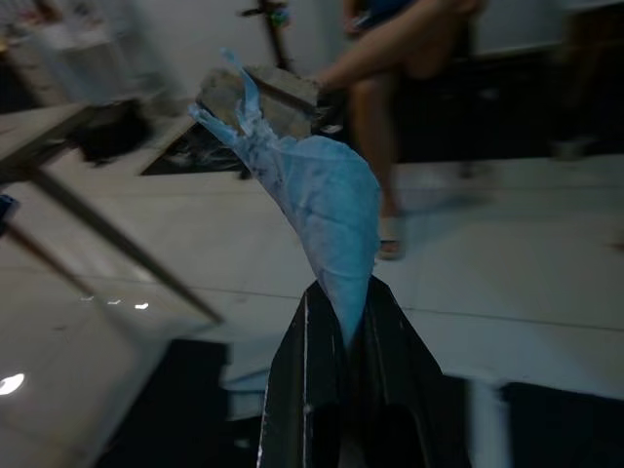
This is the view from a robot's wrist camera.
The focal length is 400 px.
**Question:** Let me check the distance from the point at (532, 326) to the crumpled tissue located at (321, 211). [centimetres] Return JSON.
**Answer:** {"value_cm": 100.4}

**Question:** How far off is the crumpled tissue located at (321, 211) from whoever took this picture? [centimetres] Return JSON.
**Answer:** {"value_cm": 8.6}

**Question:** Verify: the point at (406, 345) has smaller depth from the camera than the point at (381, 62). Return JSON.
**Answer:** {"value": true}

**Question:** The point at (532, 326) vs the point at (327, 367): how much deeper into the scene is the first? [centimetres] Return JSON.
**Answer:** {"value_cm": 84.8}

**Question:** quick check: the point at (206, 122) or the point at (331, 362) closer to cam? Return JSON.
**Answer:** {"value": "point at (331, 362)"}

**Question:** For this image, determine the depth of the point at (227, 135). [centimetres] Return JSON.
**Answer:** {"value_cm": 12.1}

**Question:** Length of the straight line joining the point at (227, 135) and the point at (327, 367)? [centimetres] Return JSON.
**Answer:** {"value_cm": 7.9}

